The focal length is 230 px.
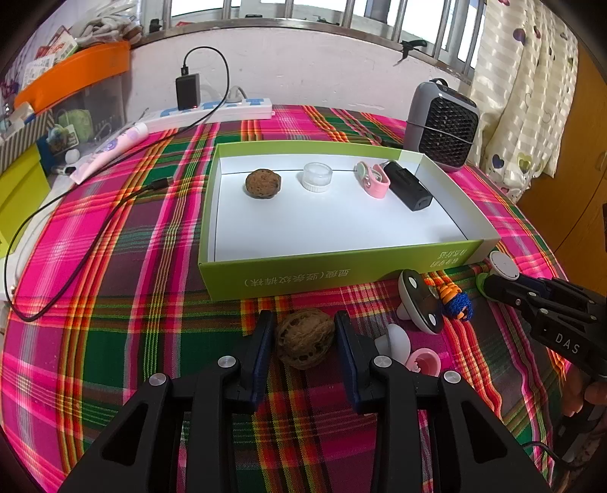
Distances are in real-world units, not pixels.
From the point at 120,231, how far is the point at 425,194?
0.29 meters

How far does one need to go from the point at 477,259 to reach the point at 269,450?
218mm

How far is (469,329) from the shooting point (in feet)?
0.44

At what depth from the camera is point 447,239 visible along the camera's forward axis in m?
0.19

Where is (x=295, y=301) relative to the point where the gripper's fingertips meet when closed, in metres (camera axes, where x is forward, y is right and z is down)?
(0.007, -0.004, -0.009)

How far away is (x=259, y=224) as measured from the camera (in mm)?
176

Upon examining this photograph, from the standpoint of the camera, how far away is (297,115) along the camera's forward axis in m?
0.39

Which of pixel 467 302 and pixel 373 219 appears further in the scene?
pixel 373 219

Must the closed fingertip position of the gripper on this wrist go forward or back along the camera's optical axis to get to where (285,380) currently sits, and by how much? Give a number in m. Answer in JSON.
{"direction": "back", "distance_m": 0.022}

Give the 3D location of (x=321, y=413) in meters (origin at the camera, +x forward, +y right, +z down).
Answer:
(0.099, 0.009, 0.078)

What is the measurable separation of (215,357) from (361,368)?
0.256 ft

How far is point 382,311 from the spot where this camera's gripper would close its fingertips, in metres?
0.05

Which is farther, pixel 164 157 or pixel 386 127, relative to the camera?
pixel 386 127

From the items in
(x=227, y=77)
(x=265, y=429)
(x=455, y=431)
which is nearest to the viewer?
(x=455, y=431)

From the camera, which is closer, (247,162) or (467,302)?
(467,302)

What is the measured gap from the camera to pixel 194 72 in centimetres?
36.1

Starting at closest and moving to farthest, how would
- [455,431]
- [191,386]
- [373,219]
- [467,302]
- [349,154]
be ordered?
[455,431]
[191,386]
[467,302]
[373,219]
[349,154]

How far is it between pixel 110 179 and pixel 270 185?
0.717 ft

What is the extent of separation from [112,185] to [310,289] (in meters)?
0.26

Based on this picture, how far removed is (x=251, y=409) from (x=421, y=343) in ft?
0.37

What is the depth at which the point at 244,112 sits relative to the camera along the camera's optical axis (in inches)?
13.05

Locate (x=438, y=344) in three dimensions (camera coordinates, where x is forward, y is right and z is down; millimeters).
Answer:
(127, 89, 57)

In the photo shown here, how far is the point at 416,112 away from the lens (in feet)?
0.81

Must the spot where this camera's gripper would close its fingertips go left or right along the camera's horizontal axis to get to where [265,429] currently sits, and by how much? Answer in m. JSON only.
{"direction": "left", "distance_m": 0.018}

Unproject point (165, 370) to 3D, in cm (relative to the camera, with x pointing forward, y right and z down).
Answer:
(10.1, -7.5, 6.2)

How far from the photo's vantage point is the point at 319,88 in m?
0.46

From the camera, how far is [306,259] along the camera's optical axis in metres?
0.12
